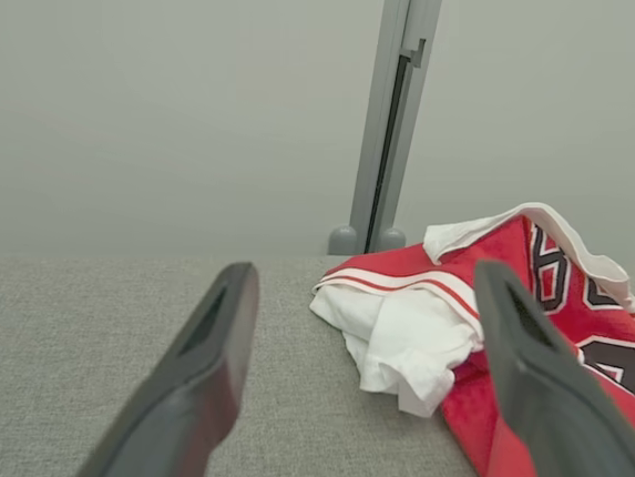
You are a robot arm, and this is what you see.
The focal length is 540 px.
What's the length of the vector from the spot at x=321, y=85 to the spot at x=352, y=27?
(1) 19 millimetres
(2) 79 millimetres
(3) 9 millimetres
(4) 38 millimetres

(2) 79 millimetres

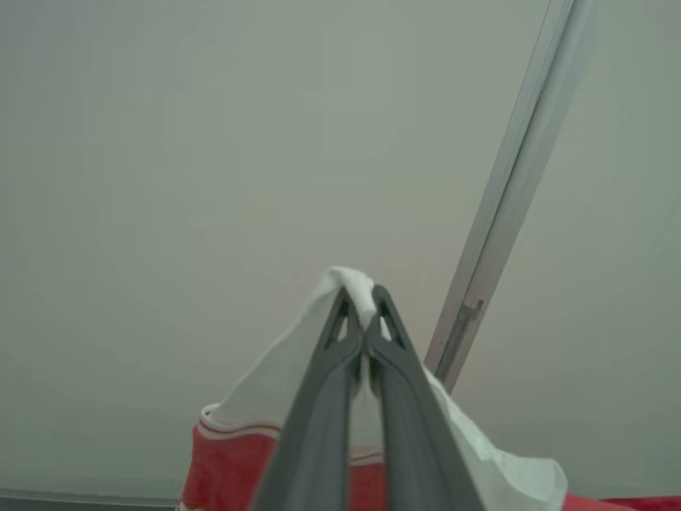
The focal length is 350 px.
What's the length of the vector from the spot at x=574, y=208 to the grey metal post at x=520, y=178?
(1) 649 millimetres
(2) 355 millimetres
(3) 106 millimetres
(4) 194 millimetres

(3) 106 millimetres

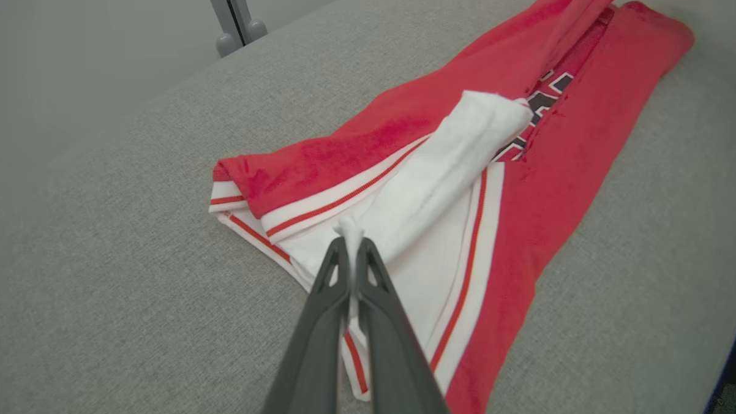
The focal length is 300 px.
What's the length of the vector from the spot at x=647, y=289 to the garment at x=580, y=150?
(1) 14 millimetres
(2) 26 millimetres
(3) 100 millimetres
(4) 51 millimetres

(3) 100 millimetres

